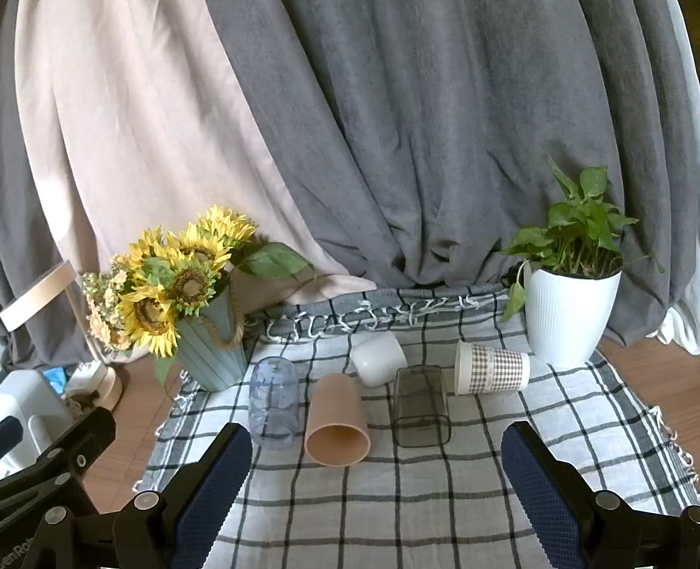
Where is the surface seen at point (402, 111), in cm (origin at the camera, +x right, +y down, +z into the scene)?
(7.4, -25.8, 48.4)

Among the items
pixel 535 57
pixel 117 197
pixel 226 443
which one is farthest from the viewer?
pixel 117 197

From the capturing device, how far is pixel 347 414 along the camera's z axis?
0.373 meters

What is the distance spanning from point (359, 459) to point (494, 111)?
519 millimetres

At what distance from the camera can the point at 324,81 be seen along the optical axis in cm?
45.8

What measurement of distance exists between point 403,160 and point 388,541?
1.626 feet

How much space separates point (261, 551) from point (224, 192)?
0.503 m

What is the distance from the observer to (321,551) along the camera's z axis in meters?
0.286

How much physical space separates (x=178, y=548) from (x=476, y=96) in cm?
53.5

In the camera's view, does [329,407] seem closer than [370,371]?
Yes

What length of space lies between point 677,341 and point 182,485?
0.667 meters

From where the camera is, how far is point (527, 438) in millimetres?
86

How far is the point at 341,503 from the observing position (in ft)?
1.095

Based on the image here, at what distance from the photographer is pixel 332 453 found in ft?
1.270

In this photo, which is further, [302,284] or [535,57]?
[302,284]

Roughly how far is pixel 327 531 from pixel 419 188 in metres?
0.484

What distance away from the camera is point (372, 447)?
396 millimetres

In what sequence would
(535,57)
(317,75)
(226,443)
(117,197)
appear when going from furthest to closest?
(117,197) > (317,75) > (535,57) > (226,443)

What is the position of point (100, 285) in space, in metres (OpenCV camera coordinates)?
(-0.346, -0.010, 0.409)

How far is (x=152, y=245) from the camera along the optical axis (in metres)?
0.468

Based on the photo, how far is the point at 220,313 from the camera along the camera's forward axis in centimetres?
49.6

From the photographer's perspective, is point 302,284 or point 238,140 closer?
point 238,140

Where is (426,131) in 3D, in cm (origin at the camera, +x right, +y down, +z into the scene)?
(10.7, -22.4, 47.9)
